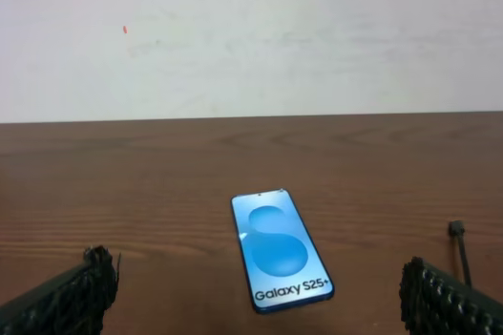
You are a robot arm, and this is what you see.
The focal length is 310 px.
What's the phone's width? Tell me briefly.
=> Maybe 7.3 cm.
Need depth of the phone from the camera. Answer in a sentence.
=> I'd say 28.6 cm.
